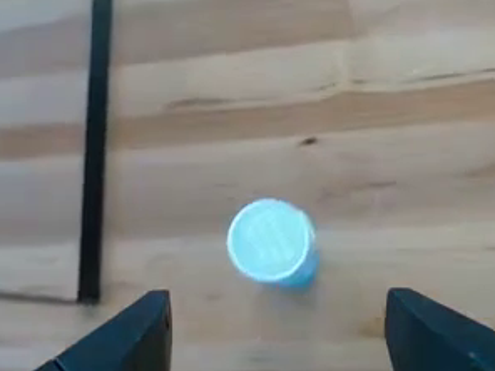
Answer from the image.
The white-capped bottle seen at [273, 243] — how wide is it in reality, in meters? 0.028 meters
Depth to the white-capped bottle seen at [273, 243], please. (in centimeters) 17.3 centimeters
